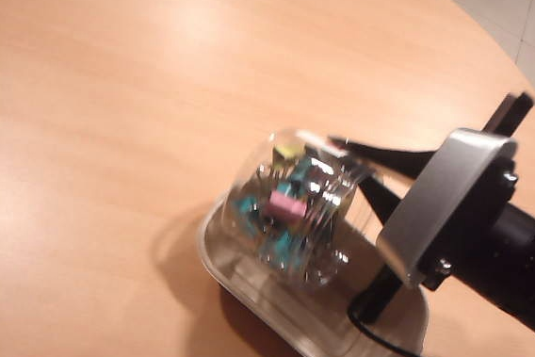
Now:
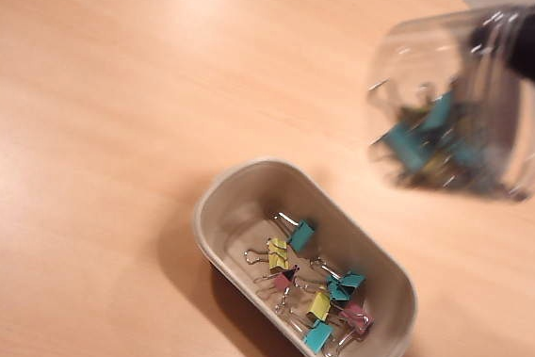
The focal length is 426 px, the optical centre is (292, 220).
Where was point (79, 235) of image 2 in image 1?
[89, 264]
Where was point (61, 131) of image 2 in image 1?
[66, 164]
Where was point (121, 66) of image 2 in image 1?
[121, 97]
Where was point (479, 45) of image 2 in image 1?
moved
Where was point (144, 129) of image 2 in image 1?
[146, 156]
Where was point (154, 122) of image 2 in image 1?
[155, 149]
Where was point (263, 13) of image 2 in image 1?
[255, 33]
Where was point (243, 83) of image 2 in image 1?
[239, 103]
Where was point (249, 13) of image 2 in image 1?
[241, 35]
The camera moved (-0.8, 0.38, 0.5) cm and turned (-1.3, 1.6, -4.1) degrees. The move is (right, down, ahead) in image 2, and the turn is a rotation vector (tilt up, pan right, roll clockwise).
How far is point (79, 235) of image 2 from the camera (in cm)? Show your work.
Match in image 1: (89, 264)
Lens distortion: small
Corrected for the turn = (89, 264) rotated by (1.3, -1.6, 4.1) degrees = (72, 240)
Shift in x = 72 − 79 = -7 px, too small to triangulate
Depth by eye ≈ 32.9 cm
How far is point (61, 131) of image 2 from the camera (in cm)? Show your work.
Match in image 1: (66, 164)
Lens distortion: small
Corrected for the turn = (66, 164) rotated by (1.3, -1.6, 4.1) degrees = (55, 136)
Shift in x = 55 − 61 = -6 px, too small to triangulate
Depth by eye ≈ 35.9 cm
